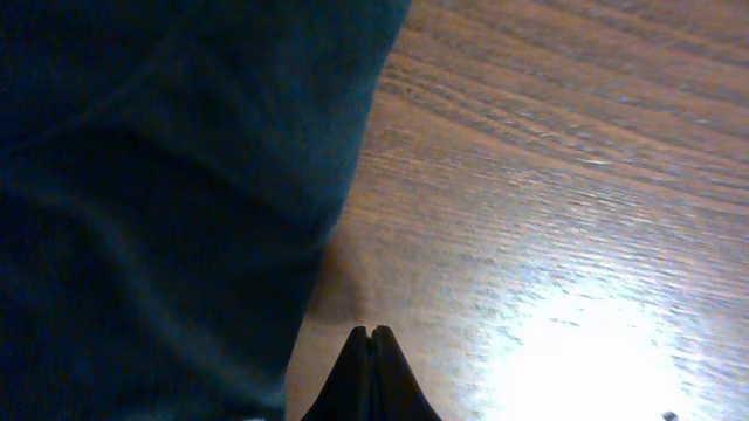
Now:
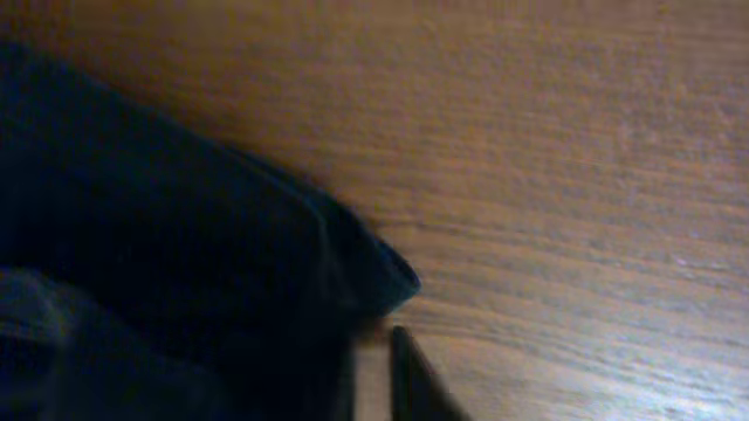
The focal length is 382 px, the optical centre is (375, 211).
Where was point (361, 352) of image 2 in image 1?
on the gripper
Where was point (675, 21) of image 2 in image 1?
out of view
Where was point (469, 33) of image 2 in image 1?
out of view
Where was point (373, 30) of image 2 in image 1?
out of view
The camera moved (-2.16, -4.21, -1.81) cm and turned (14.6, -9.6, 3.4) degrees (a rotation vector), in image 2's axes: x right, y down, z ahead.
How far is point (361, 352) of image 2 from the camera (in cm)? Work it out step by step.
Match in image 1: it moves with the camera, so can't triangulate
Depth ≈ 7.7 cm
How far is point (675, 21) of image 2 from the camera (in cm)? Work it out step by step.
Match in image 1: out of view, so can't triangulate
Depth ≈ 9.7 cm
